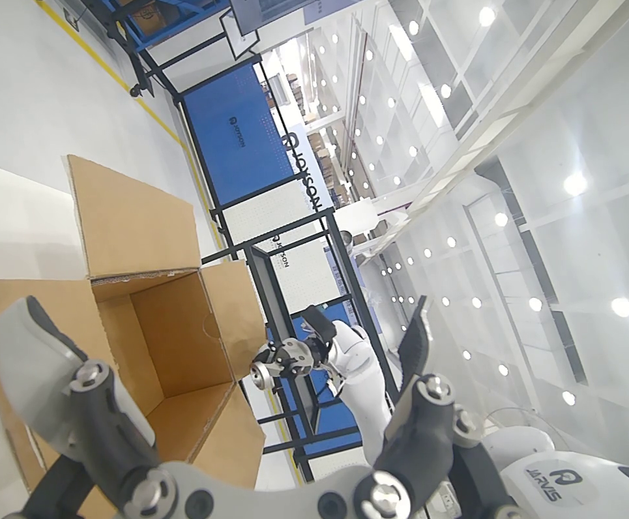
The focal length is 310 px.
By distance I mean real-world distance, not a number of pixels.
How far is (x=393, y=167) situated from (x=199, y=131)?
3776 mm

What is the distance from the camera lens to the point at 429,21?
14.866ft

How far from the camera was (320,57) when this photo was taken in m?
5.376

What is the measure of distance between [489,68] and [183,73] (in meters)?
3.805

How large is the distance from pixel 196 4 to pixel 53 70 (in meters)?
1.641

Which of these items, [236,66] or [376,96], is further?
[376,96]

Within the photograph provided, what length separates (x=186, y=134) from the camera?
342.0 centimetres

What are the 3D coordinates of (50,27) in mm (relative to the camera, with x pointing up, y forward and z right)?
(1364, 1597, -1508)

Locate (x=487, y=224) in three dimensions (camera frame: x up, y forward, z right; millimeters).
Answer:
(542, 5384, 2736)

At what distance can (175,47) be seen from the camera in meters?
2.956

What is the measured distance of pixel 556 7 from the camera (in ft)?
11.639

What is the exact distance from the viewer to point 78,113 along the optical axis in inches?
63.04

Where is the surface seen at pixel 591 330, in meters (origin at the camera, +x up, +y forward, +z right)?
(-0.922, 4.344, 3.623)

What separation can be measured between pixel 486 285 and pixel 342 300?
10.939ft

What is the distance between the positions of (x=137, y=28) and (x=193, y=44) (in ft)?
1.847

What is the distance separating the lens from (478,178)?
17.568 ft

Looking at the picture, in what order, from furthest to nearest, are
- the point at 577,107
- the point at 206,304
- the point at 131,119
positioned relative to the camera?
the point at 577,107 → the point at 131,119 → the point at 206,304

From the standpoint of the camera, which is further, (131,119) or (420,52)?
(420,52)

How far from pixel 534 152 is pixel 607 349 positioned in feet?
8.945

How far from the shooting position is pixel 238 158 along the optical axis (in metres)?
3.389

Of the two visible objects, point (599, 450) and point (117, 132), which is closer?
point (117, 132)

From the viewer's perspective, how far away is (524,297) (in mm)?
5097

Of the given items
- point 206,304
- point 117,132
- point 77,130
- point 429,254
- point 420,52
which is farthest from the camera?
point 429,254
